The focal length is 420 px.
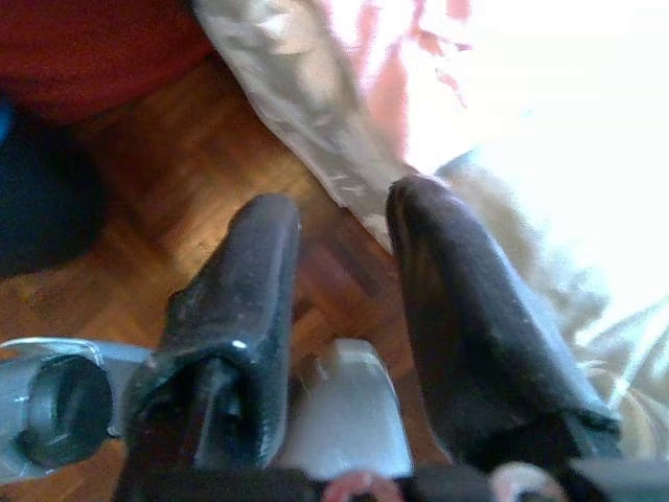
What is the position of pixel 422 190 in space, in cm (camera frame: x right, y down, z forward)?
(1.8, -1.1, 8.4)

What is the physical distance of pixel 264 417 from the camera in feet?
0.211

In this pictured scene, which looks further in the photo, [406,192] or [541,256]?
[541,256]

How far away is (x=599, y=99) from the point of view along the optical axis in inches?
9.67

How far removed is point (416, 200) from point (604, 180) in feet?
0.733

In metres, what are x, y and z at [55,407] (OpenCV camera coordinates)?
(-0.208, 0.121, 0.312)

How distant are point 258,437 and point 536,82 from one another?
259 mm

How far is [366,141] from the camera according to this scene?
0.878 ft

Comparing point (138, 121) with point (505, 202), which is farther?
point (138, 121)

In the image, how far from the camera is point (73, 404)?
1.060 feet

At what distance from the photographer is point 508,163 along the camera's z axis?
25.5cm

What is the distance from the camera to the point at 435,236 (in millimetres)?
71

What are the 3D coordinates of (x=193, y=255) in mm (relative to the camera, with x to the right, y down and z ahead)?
(-255, 17, 770)

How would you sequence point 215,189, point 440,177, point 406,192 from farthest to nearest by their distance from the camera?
point 215,189
point 440,177
point 406,192

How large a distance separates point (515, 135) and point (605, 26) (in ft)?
0.264

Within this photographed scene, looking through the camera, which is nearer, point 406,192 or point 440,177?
point 406,192

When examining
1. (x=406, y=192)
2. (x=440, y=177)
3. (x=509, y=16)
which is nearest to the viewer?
(x=406, y=192)

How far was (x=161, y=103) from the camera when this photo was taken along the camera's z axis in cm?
83.1

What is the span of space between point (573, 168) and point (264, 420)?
253mm

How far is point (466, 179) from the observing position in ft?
0.869

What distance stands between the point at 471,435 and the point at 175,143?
85.9 centimetres

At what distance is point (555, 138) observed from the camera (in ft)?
0.816

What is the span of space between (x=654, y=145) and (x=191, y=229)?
706 millimetres
